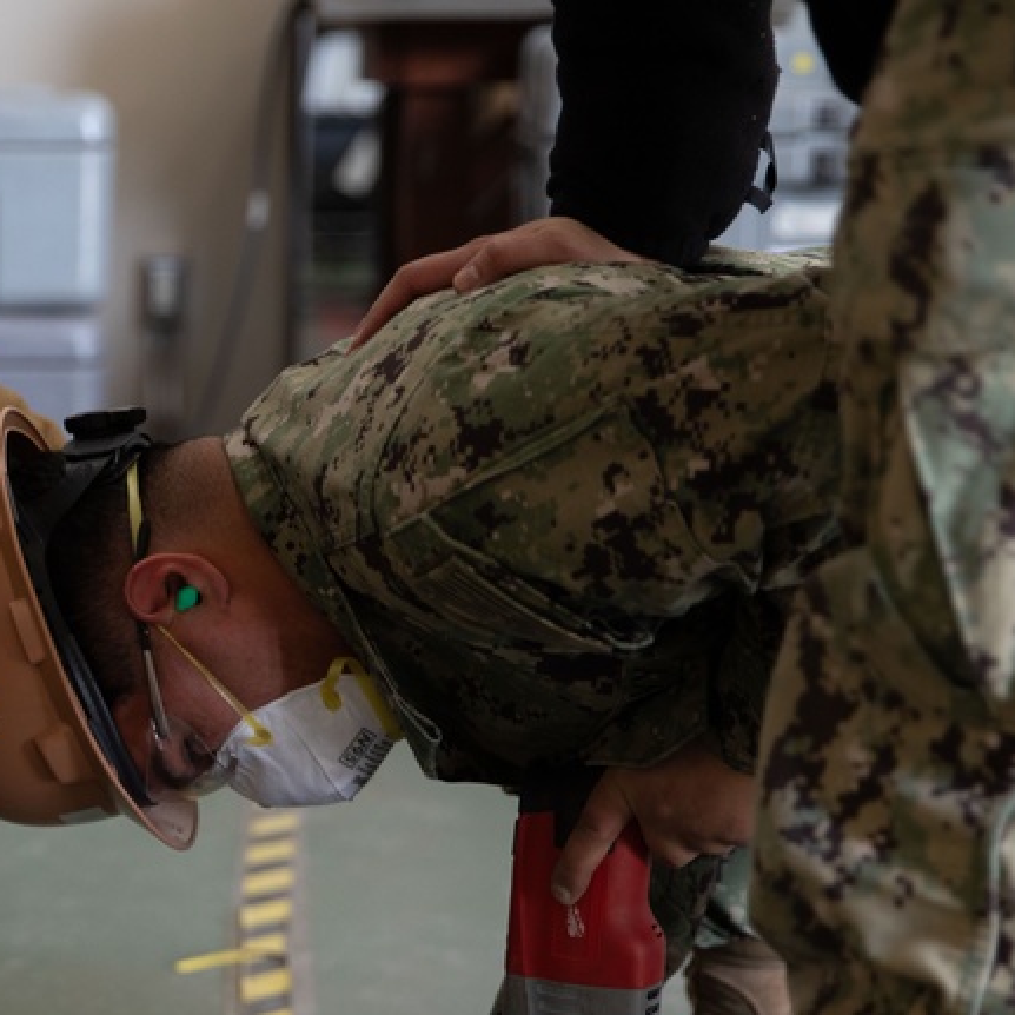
Where along the depth axis is the white n95 dust mask, counting from the camera?
=> ~7.1 feet
